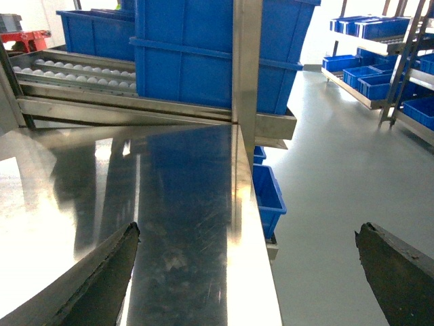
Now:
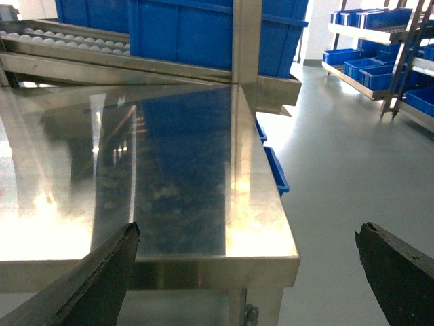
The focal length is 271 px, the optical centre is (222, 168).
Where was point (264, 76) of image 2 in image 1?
[261, 114]
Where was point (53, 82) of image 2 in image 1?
[66, 121]
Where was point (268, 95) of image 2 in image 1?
[266, 131]
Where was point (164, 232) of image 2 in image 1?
[176, 307]
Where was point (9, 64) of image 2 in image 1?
[26, 108]
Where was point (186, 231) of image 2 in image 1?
[193, 307]
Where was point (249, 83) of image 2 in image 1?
[248, 122]
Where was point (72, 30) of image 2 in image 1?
[79, 59]
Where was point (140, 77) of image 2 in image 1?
[146, 118]
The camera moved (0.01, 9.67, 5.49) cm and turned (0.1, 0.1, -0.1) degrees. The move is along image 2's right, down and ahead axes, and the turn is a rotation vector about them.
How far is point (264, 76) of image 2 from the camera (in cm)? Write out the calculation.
Same point in image 1: (261, 114)
Lens distortion: small
Corrected for the turn = (261, 114) rotated by (-0.1, -0.1, 0.1) degrees = (261, 115)
Shift in y = 115 − 76 = 39 px
Pixels from centre = 115 − 168 = -53 px
Depth = (focal length × move down − pixels from centre × move ahead) / shift = (271 × 9.67 − (-53) × 5.49) / 39 = (2620.57 − (-290.97)) / 39 = 2911.54 / 39 = 74.7 cm
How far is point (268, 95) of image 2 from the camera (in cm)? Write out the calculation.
Same point in image 1: (266, 131)
Lens distortion: small
Corrected for the turn = (266, 131) rotated by (-0.1, -0.1, 0.1) degrees = (266, 132)
Shift in y = 132 − 95 = 37 px
Pixels from centre = 132 − 168 = -36 px
Depth = (focal length × move down − pixels from centre × move ahead) / shift = (271 × 9.67 − (-36) × 5.49) / 37 = (2620.57 − (-197.64)) / 37 = 2818.21 / 37 = 76.2 cm
